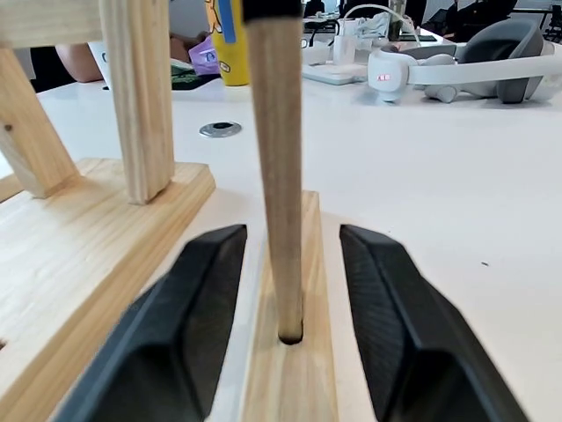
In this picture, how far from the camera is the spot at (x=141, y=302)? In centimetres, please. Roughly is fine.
approx. 6 cm
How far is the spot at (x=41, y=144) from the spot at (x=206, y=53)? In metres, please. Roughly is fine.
approx. 0.62 m
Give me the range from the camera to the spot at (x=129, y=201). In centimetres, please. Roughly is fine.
approx. 19 cm
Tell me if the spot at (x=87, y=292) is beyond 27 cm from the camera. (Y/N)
N
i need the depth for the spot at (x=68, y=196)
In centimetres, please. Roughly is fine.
approx. 20 cm
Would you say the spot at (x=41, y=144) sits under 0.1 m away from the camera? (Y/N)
N
